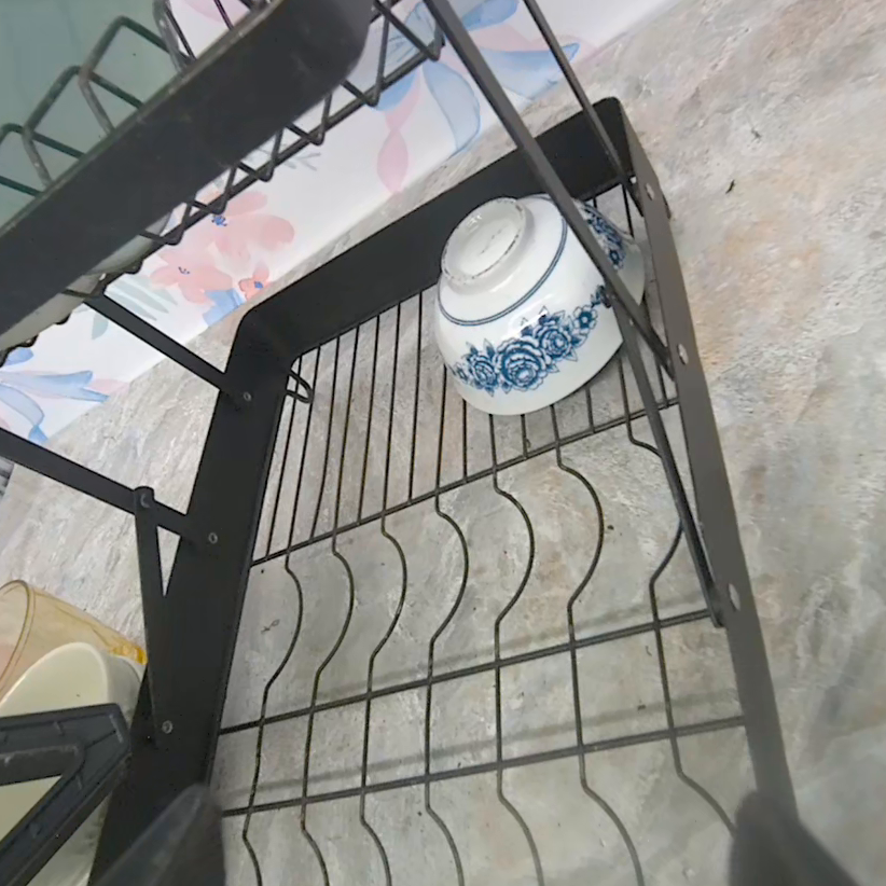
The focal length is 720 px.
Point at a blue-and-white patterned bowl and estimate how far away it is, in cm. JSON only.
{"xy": [527, 316], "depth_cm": 32.9}
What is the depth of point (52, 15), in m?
0.245
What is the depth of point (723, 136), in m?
0.409
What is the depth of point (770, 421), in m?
0.309
